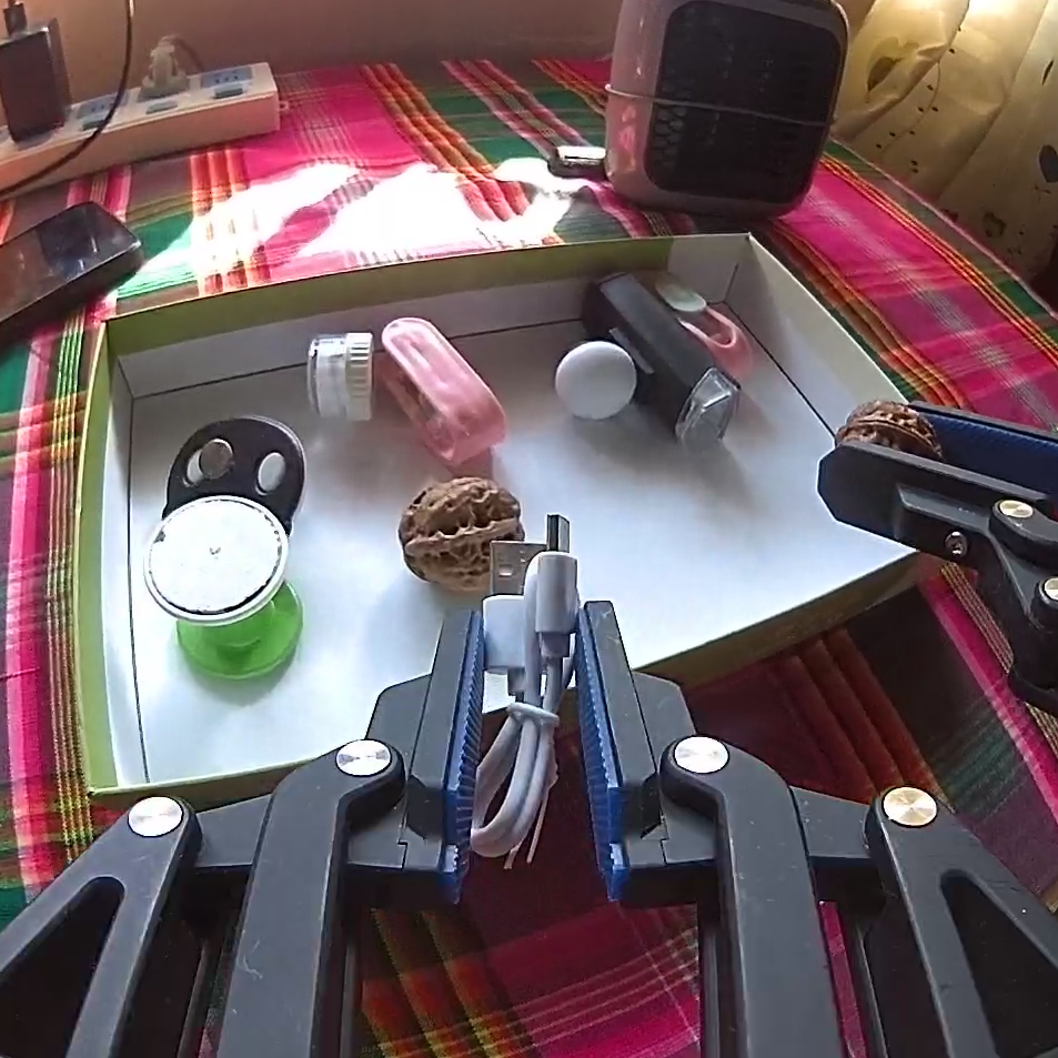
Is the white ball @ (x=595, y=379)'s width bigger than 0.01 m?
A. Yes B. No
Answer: A.
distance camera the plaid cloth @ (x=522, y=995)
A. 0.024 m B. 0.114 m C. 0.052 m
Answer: B.
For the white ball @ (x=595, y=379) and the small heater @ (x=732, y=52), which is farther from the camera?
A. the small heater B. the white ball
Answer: A.
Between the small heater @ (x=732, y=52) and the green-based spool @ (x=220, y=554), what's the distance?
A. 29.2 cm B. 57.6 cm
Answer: A.
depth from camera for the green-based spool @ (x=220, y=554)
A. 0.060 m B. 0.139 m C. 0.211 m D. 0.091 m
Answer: B.
